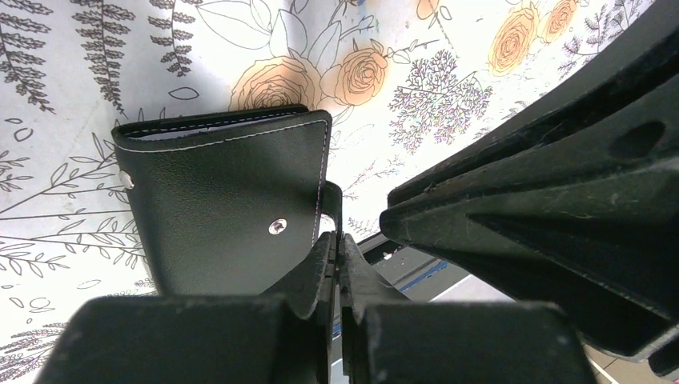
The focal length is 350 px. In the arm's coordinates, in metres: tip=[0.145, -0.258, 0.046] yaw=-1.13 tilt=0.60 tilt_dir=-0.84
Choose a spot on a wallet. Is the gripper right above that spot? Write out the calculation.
Wallet: at (222, 171)
Spot straight below the gripper: (310, 209)
Offset right in the image ≈ -0.034 m
Offset up in the image ≈ 0.037 m
Image right, in the arm's axes = (cos(yaw), sin(yaw)) = (cos(-1.13), sin(-1.13)) = (0.427, -0.904)
Image up, in the arm's axes = (-sin(yaw), cos(yaw)) = (0.904, 0.427)
Move = offset right · image right + offset up · image up = -0.034 · (0.427, -0.904) + 0.037 · (0.904, 0.427) = (0.019, 0.047) m
Target = tip + move = (0.145, -0.258) + (0.019, 0.047) = (0.164, -0.211) m
Length of the move = √(0.019² + 0.047²) = 0.051 m
Lined up (within 0.02 m)? 0.051 ≥ 0.02, so no
